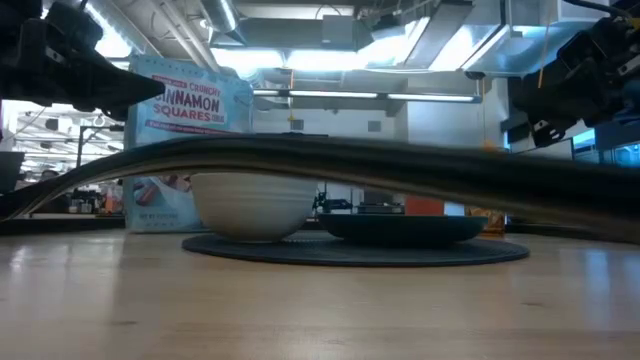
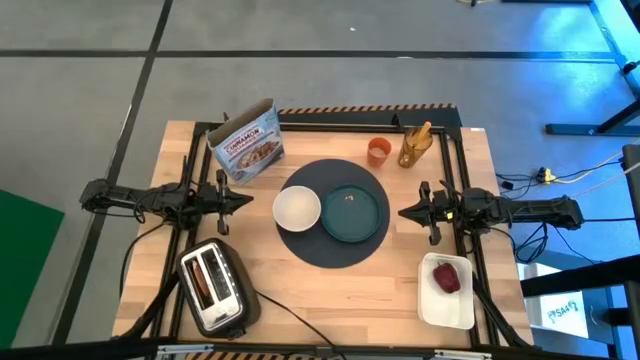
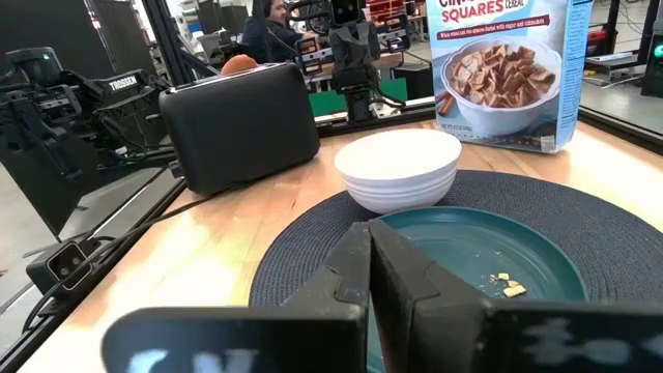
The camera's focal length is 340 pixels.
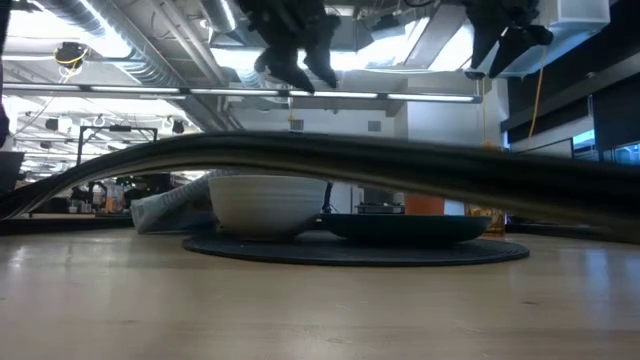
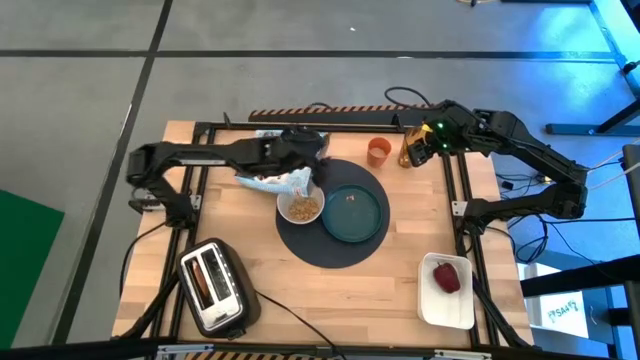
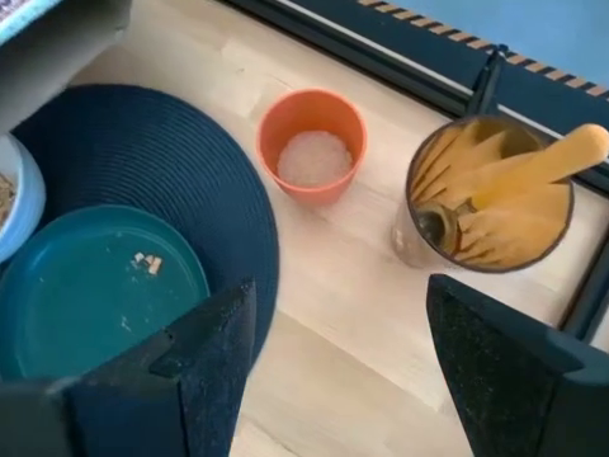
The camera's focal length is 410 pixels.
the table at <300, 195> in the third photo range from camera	523 millimetres.
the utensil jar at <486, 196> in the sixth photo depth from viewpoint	283 millimetres.
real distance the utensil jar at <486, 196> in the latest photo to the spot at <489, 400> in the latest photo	230 millimetres.
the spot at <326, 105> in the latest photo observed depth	325 millimetres.
